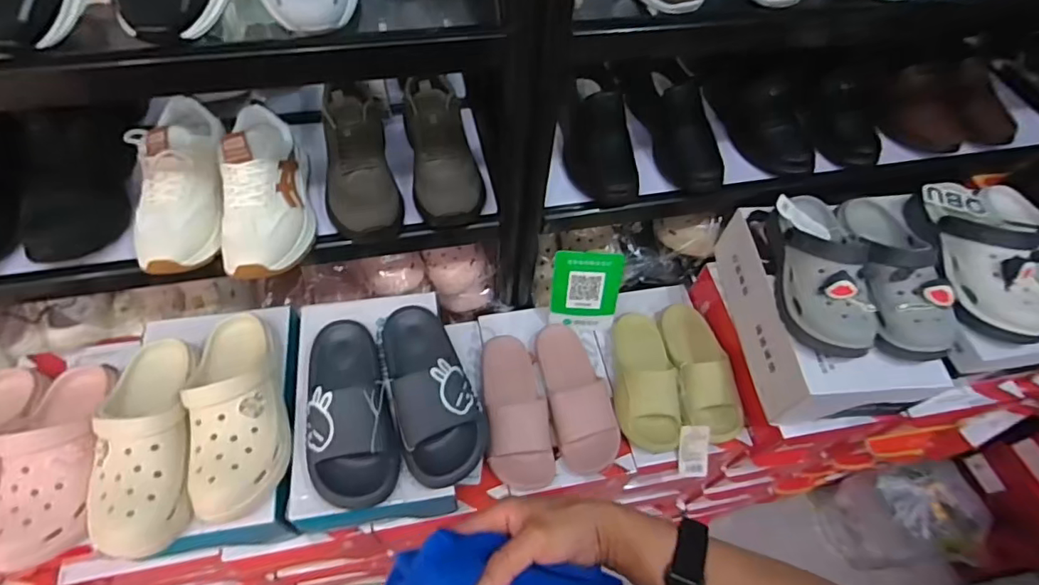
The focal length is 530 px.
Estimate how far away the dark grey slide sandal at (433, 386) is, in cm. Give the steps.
Edge pixels: (414, 305), (455, 484)
Physical size across the view ≈ 24.7 cm
Apparent size = √((455 - 414)² + (484 - 305)²) = 184 px
Depth = focal length × physical size / apparent size = 530 × 24.7 / 184 = 71.1 cm
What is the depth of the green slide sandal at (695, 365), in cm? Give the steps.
Edge pixels: (684, 305), (720, 443)
Physical size across the view ≈ 23.4 cm
Apparent size = √((720 - 684)² + (443 - 305)²) = 143 px
Depth = focal length × physical size / apparent size = 530 × 23.4 / 143 = 86.7 cm
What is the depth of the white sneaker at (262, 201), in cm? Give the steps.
Edge pixels: (262, 104), (264, 278)
Physical size across the view ≈ 22.6 cm
Apparent size = √((264 - 262)² + (278 - 104)²) = 174 px
Depth = focal length × physical size / apparent size = 530 × 22.6 / 174 = 68.8 cm
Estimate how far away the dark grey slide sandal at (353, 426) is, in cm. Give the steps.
Edge pixels: (353, 320), (353, 509)
Physical size across the view ≈ 24.7 cm
Apparent size = 509 - 320 = 189 px
Depth = focal length × physical size / apparent size = 530 × 24.7 / 189 = 69.3 cm
